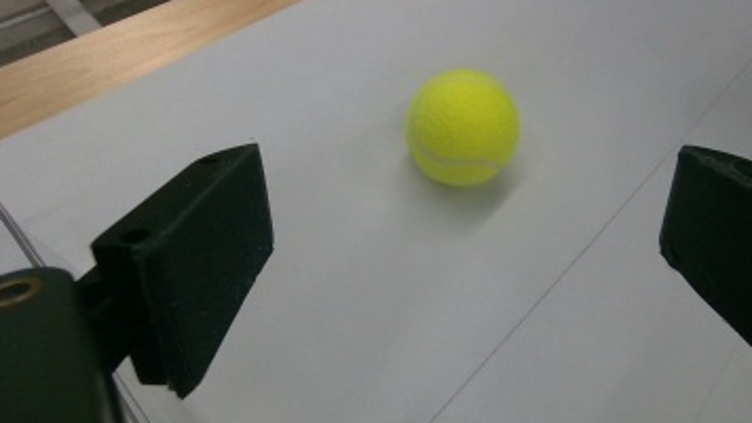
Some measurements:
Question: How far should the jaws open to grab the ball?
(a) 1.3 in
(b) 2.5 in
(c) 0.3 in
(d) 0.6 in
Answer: b

